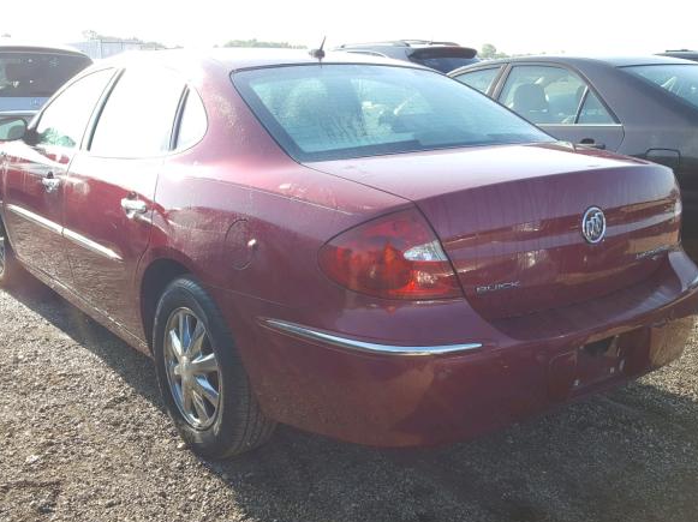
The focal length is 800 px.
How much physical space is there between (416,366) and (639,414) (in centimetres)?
153

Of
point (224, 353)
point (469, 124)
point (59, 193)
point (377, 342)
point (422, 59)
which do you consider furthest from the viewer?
point (422, 59)

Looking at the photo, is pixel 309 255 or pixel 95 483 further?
pixel 95 483

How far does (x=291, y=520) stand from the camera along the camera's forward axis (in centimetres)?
262

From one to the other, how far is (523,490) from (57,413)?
1.96m

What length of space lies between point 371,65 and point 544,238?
1537 mm

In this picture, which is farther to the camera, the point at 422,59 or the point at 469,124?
the point at 422,59

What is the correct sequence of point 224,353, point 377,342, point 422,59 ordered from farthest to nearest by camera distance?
point 422,59
point 224,353
point 377,342

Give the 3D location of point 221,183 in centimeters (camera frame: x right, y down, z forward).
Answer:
(-44, -27, 275)

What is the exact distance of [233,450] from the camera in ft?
9.37

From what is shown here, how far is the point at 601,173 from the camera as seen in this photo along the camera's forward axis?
2.61 metres

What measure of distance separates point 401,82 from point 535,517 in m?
1.86

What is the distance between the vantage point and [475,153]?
282cm

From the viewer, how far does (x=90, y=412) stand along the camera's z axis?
3.43 meters

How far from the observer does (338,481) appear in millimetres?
2862

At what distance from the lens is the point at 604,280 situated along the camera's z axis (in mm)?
2627

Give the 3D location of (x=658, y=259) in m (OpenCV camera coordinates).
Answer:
(1.10, 0.00, 2.85)

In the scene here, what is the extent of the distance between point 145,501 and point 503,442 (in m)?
1.36

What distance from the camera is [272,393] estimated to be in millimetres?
2584

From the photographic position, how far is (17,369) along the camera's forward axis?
12.8 ft

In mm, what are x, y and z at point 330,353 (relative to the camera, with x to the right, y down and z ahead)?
(-52, 268, 2314)

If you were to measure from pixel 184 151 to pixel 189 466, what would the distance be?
119 centimetres

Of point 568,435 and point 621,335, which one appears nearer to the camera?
point 621,335
